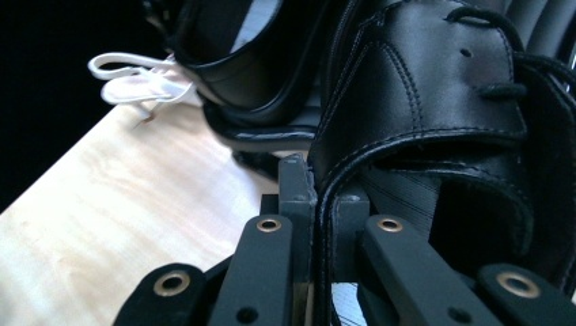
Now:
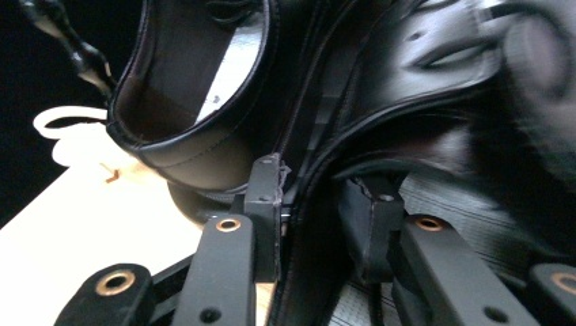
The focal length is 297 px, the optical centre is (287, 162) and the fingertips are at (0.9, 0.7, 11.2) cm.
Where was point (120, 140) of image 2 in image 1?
[183, 61]
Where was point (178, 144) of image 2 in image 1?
[222, 65]
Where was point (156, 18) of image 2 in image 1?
out of view
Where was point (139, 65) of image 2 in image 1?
[190, 11]
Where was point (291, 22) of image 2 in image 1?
out of view
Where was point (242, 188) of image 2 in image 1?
[262, 108]
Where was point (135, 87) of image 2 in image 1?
[187, 27]
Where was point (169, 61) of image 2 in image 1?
[211, 9]
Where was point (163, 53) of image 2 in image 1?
[207, 3]
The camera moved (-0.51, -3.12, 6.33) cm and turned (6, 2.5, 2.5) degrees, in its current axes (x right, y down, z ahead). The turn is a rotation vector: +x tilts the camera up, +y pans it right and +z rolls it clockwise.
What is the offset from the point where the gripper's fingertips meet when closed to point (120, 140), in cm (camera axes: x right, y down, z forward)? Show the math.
Same point in image 1: (183, 61)
Lens distortion: small
Without the rotation = (183, 61) rotated by (-6, -2.5, -2.5) degrees = (168, 98)
Disparity in x = 168 - 120 = 48 px
Pixels from centre = 168 - 287 = -119 px
Depth = (focal length * move right - pixels from centre * move ahead) / disparity = (297 * (-0.51) - (-119) * 6.33) / 48 = (-151.47 - (-753.27)) / 48 = 601.8 / 48 = 12.5 cm
Right of the camera = (x - centre x) * depth / focal length = (120 - 287) * 12.5 / 297 = -7.0 cm
Down from the camera = (y - centre y) * depth / focal length = (140 - 162) * 12.5 / 297 = -0.9 cm
From the fingertips = (right, down, depth) - fingertips = (-7.0, -0.9, 12.5) - (0.9, 0.7, 11.2) = (-7.9, -1.6, 1.3) cm
Between the fingers? no
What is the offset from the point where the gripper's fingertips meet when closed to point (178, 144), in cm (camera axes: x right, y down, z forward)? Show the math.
Same point in image 1: (222, 65)
Lens distortion: small
Without the rotation = (222, 65) rotated by (-6, -2.5, -2.5) degrees = (207, 101)
Disparity in y = 101 - 144 = -43 px
Pixels from centre = 101 - 162 = -61 px
Depth = (focal length * move down - pixels from centre * move ahead) / disparity = (297 * (-3.12) - (-61) * 6.33) / (-43) = (-926.64 - (-386.13)) / (-43) = -540.51 / (-43) = 12.6 cm
Right of the camera = (x - centre x) * depth / focal length = (178 - 287) * 12.6 / 297 = -4.6 cm
Down from the camera = (y - centre y) * depth / focal length = (144 - 162) * 12.6 / 297 = -0.8 cm
From the fingertips = (right, down, depth) - fingertips = (-4.6, -0.8, 12.6) - (0.9, 0.7, 11.2) = (-5.5, -1.5, 1.4) cm
Between the fingers? no
